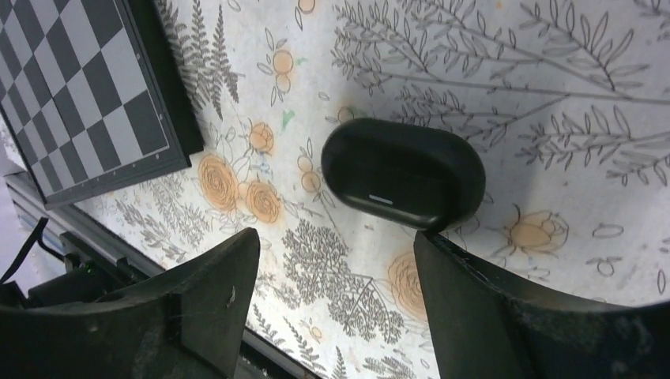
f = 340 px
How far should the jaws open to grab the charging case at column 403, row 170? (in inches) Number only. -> 1.4
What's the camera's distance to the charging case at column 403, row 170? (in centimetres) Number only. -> 12.3
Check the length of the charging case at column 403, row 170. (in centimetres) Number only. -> 6.4
